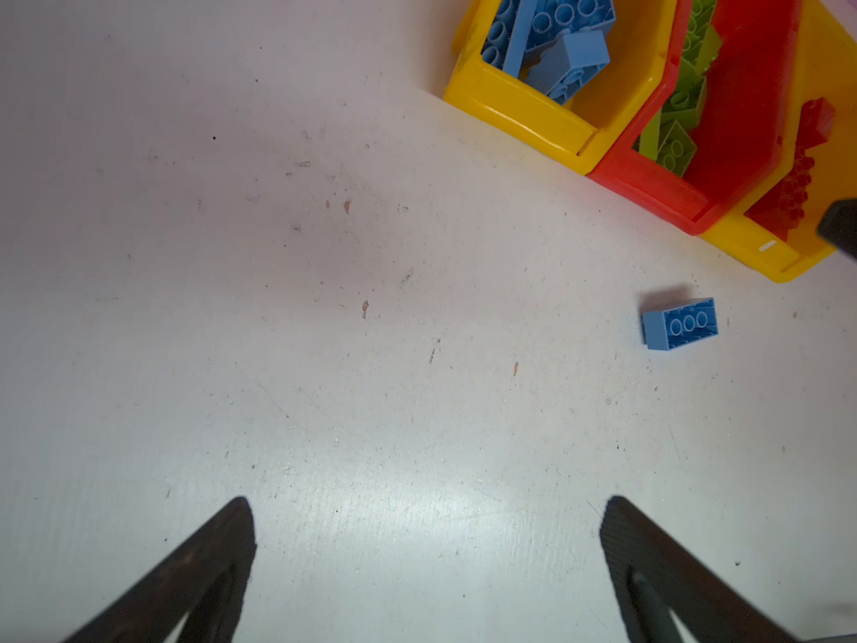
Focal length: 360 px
> I want to know the distance between the gripper fingertips and the yellow bin seen at 573,132.
A. 0.060 meters B. 0.155 meters C. 0.249 meters D. 0.097 meters
C. 0.249 meters
> How much reach is still needed along the approach axis to get level with the light blue lego seen at 573,61?
A. 0.952 meters B. 0.334 meters C. 0.563 meters D. 0.197 meters
D. 0.197 meters
> lateral delta fingertips to the light blue lego seen at 573,61
A. right 0.091 meters B. left 0.091 meters
A. right 0.091 meters
> Teleop question: on the wrist feed, do I drive up or down to aim at the light blue lego seen at 573,61?
A. up B. down
A. up
